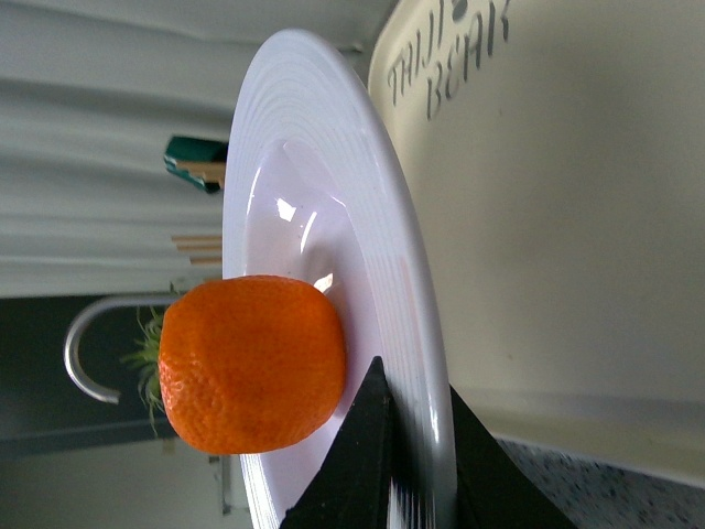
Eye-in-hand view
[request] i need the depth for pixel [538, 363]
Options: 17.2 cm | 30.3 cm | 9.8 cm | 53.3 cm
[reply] 17.2 cm
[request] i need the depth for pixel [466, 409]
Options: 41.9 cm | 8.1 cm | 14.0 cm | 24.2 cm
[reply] 8.1 cm
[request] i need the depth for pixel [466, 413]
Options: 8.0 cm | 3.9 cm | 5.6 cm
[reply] 8.0 cm
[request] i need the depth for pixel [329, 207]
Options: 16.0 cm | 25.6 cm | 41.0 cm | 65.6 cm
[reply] 16.0 cm
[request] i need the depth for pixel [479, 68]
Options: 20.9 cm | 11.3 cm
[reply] 20.9 cm
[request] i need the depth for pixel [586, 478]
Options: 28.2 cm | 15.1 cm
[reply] 15.1 cm
